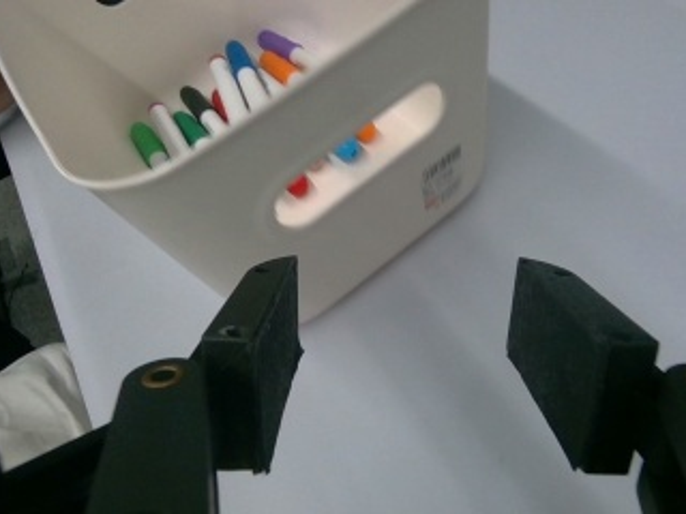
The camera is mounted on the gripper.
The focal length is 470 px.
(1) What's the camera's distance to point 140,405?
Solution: 6.2 centimeters
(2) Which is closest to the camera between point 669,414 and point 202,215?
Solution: point 669,414
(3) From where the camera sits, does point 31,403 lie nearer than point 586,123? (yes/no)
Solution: no
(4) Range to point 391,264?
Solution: 27.2 centimeters
